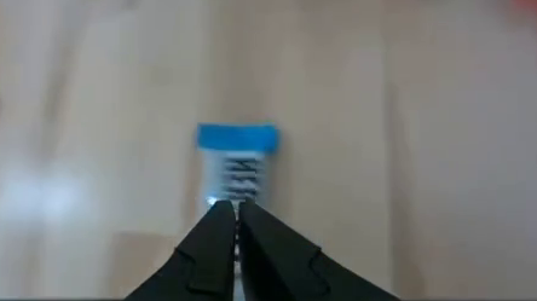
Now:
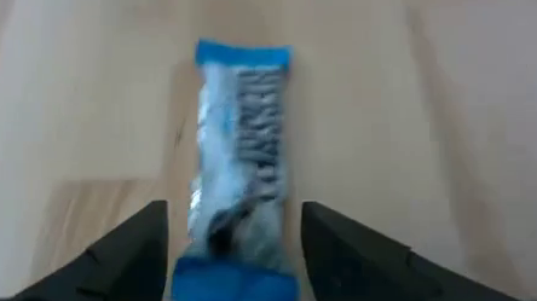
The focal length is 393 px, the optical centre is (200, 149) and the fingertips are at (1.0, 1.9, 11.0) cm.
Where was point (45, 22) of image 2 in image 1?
[97, 88]
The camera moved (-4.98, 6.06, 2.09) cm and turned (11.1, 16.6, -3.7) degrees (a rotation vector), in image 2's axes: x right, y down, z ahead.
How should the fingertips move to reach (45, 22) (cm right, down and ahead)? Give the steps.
Match in image 1: (97, 88)
Lens distortion: small
Corrected for the turn = (97, 88) rotated by (-11.1, -16.6, 3.7) degrees = (-34, 151)
Disparity in y = 151 − 22 = 129 px
Pixels from centre = 151 − 149 = 2 px
Depth = (focal length × move down − pixels from centre × move ahead) / disparity = (393 × 6.06 − 2 × 2.09) / 129 = (2381.58 − 4.18) / 129 = 2377.4 / 129 = 18.4 cm
Right of the camera = (x − centre x) × depth / focal length = (45 − 200) × 18.4 / 393 = -7.3 cm
Down from the camera = (y − centre y) × depth / focal length = (22 − 149) × 18.4 / 393 = -5.9 cm
Offset = (right, down, depth) − fingertips = (-7.3, -5.9, 18.4) − (1.0, 1.9, 11.0) = (-8.3, -7.8, 7.4) cm
Between the fingers? no
